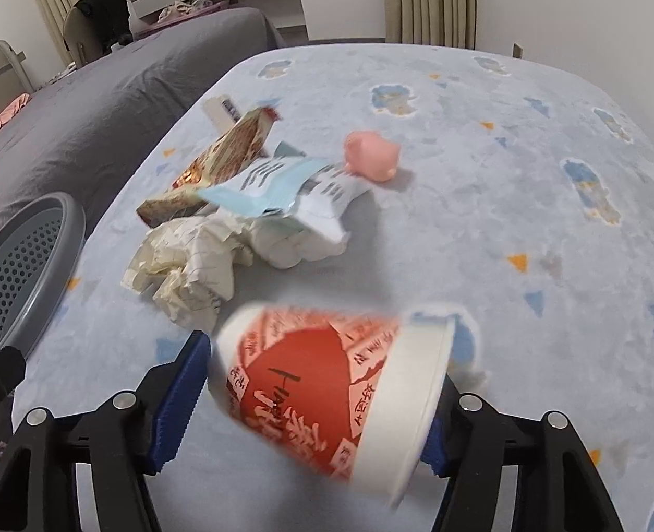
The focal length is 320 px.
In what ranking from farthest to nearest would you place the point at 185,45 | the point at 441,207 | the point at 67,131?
the point at 185,45
the point at 67,131
the point at 441,207

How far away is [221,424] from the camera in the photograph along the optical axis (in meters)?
0.14

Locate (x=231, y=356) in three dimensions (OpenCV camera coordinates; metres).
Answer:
(-0.032, 0.031, 0.102)

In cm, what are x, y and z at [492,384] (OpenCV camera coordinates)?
(8.7, 6.1, 14.3)

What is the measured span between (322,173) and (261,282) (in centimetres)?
7.5

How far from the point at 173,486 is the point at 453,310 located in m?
0.18

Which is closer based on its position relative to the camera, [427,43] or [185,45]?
[185,45]

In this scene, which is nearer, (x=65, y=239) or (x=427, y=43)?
(x=65, y=239)

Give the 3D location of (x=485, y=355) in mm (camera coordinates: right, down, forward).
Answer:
(86, 48, 153)

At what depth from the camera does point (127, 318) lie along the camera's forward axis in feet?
0.61

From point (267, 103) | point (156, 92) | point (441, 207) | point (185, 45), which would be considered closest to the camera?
point (441, 207)

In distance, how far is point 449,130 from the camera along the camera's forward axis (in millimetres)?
276

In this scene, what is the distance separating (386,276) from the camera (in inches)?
7.43

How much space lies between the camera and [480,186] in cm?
22.7

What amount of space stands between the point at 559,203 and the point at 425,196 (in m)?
0.12

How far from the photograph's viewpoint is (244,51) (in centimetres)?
87.6

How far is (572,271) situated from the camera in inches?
6.83

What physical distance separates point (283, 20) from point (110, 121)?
2.29 m

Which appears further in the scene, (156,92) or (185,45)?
(185,45)

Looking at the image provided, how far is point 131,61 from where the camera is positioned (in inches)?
25.87

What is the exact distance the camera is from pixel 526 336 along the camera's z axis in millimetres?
155

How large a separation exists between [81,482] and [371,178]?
0.962 feet

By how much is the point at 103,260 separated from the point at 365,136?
0.770 feet
